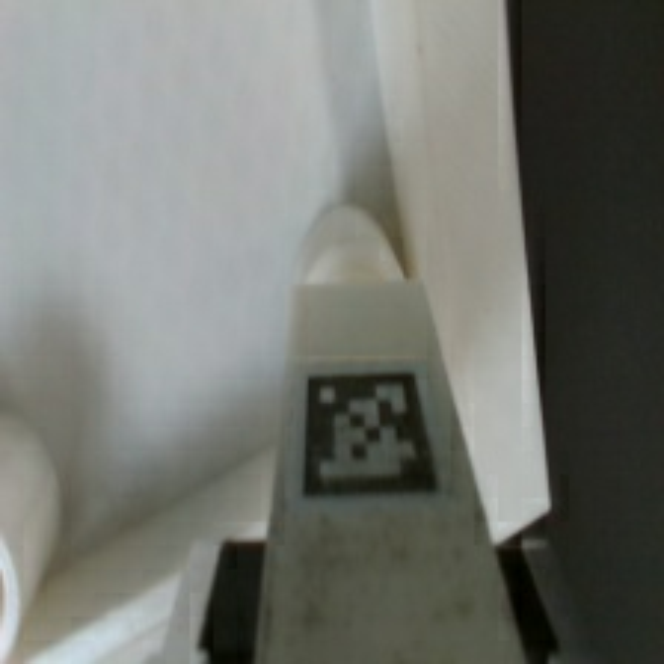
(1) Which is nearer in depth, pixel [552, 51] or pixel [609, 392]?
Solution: Pixel [552, 51].
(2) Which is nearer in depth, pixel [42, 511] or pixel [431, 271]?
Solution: Pixel [431, 271].
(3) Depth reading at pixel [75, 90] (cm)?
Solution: 12.9 centimetres.
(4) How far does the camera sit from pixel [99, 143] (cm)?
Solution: 13.2 centimetres.
